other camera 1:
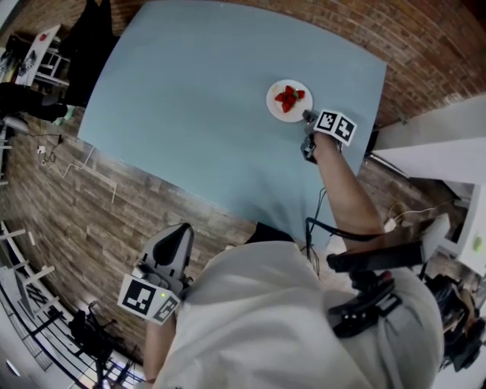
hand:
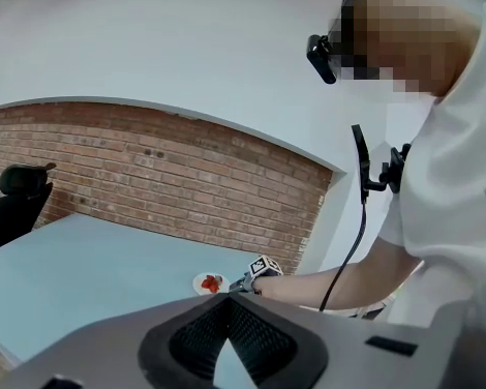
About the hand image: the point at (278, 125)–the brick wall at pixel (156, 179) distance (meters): 0.680
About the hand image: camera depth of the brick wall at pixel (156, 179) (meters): 0.770
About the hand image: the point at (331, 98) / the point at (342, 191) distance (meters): 0.554
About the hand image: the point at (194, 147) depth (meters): 0.801
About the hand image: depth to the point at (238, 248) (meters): 0.924
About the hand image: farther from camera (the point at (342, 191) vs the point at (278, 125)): point at (342, 191)
